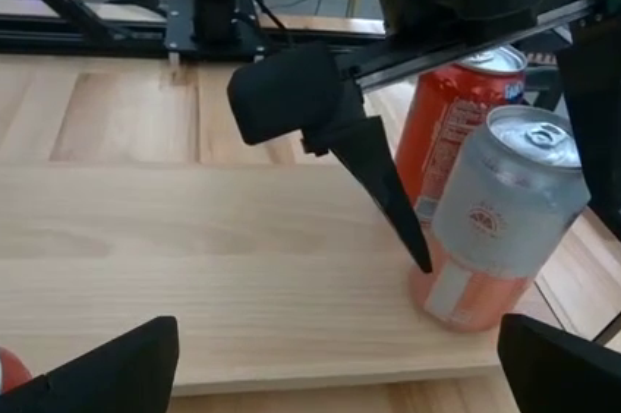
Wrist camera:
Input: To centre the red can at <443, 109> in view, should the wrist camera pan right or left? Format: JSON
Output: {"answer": "right"}
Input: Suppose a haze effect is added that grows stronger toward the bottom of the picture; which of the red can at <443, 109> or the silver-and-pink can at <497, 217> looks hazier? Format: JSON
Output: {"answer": "the silver-and-pink can"}
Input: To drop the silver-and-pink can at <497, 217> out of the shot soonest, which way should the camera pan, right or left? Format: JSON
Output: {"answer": "left"}
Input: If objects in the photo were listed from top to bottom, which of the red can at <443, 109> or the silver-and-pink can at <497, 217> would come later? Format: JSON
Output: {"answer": "the silver-and-pink can"}
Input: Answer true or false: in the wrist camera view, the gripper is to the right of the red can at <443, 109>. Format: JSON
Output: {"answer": "false"}
